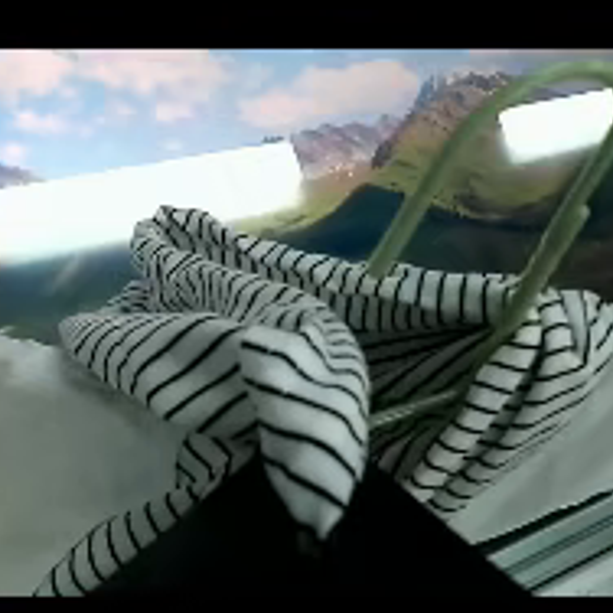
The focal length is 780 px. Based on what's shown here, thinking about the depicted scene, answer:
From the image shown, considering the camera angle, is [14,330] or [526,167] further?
[526,167]

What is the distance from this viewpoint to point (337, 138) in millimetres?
685

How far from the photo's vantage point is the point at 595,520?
658 millimetres

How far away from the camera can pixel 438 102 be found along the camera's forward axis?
734 mm

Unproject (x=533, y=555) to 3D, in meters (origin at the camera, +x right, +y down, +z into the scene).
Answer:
(0.183, 0.201, 0.628)

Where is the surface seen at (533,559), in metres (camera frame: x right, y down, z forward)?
(0.182, 0.204, 0.627)

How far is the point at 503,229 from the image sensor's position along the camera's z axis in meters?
0.718

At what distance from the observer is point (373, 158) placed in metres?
0.692

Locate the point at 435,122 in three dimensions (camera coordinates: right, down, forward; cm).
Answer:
(11.8, -16.9, 72.6)

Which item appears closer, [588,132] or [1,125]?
[1,125]

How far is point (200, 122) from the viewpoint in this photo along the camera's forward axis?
0.642 metres

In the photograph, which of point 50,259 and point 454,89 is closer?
point 50,259

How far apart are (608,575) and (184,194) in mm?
463

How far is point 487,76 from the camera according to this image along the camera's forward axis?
761mm

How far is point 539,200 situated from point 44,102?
44.5cm

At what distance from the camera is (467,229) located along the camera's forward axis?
0.705 meters

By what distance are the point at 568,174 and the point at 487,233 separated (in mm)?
118

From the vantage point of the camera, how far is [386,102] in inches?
28.13

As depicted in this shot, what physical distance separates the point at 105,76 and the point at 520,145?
383 mm

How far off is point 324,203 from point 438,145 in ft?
0.443

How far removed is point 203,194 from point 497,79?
325 millimetres
